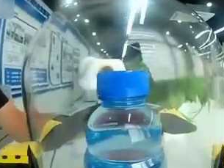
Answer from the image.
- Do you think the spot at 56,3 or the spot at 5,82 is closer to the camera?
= spot at 5,82
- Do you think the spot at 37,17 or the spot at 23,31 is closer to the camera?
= spot at 23,31
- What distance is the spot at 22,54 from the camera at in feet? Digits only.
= 7.2
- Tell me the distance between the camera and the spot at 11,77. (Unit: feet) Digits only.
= 6.3
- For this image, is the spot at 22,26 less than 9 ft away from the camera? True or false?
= True
